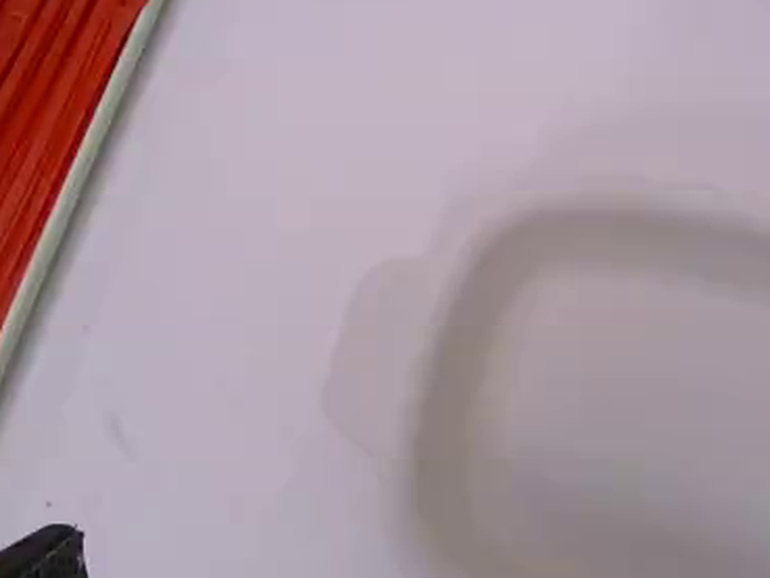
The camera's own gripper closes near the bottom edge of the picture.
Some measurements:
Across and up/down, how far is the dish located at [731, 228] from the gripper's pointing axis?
right 3.5in, then down 1.7in
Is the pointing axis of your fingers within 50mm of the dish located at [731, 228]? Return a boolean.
false
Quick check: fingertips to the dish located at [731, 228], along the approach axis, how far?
7.9in
